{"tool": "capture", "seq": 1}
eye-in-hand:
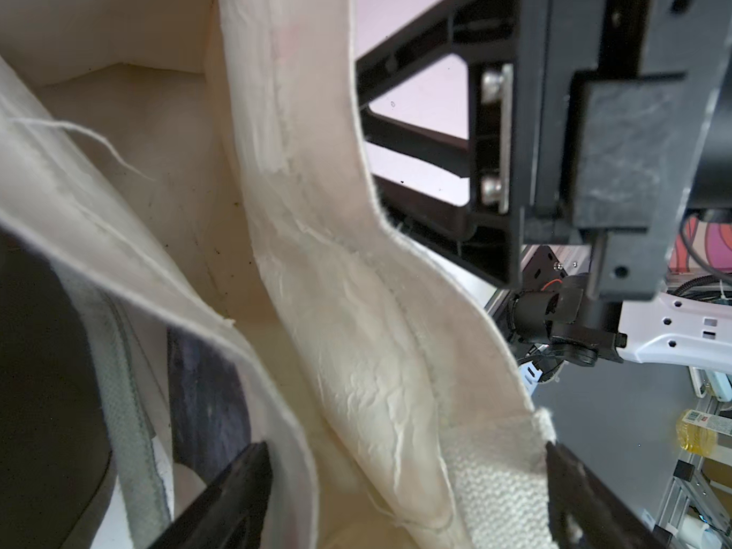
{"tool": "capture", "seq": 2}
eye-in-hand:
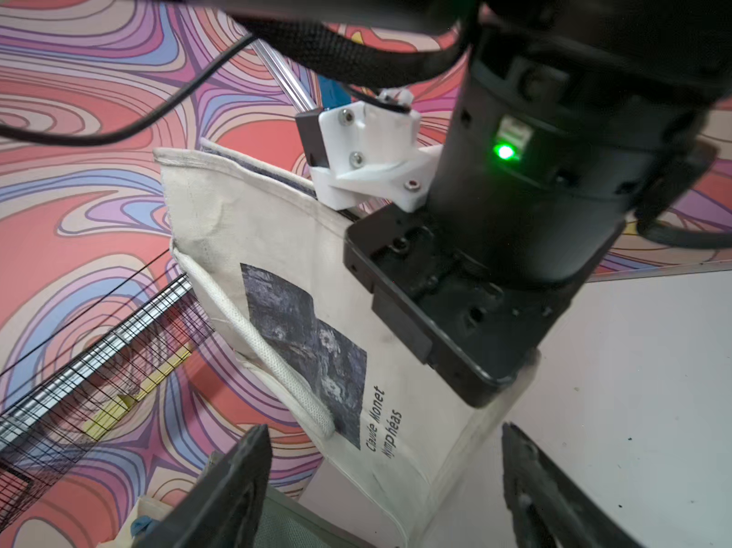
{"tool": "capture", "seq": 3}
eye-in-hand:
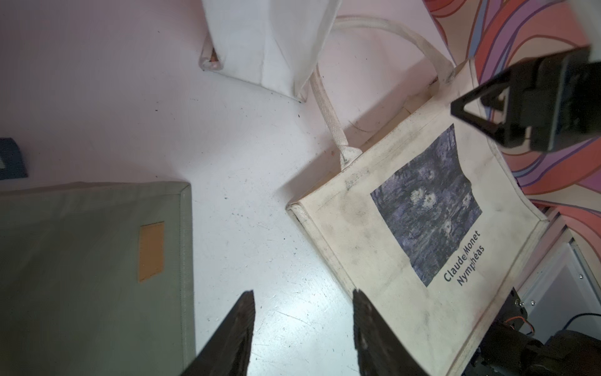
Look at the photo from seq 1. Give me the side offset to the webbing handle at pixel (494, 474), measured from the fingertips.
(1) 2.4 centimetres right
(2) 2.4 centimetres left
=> 1
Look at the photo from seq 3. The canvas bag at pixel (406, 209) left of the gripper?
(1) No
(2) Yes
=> 1
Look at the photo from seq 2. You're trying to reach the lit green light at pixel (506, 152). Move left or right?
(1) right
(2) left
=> 1
